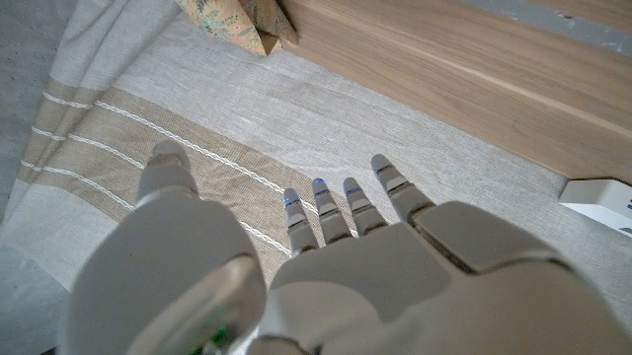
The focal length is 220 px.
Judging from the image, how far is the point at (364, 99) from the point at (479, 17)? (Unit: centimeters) 26.7 centimeters
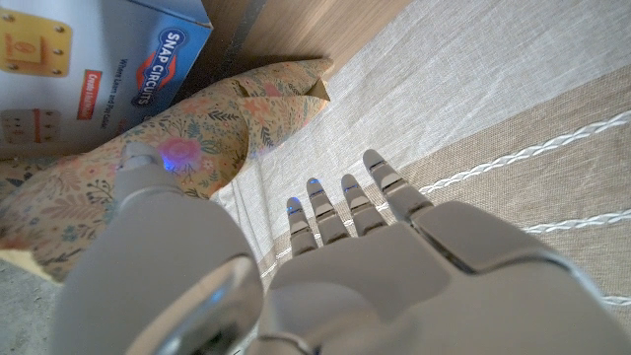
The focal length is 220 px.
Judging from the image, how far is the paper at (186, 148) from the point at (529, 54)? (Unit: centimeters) 42.7 centimeters
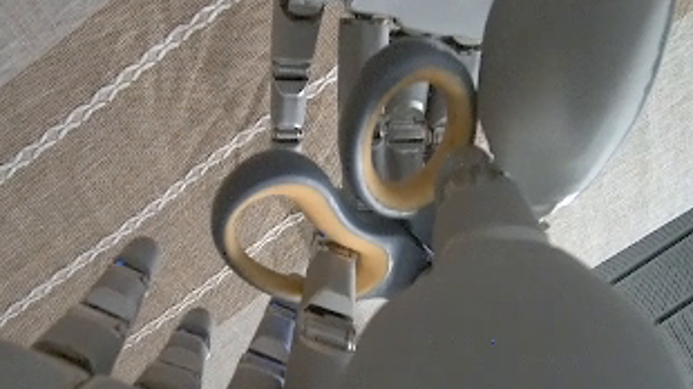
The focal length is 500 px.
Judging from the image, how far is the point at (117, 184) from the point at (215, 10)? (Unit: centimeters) 18.8 centimeters
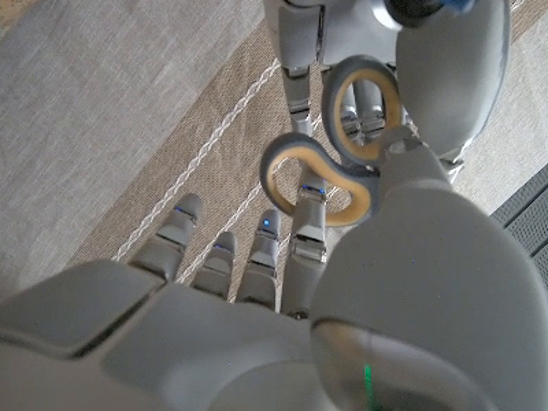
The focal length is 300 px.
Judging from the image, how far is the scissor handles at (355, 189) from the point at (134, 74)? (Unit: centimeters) 43.5 centimeters
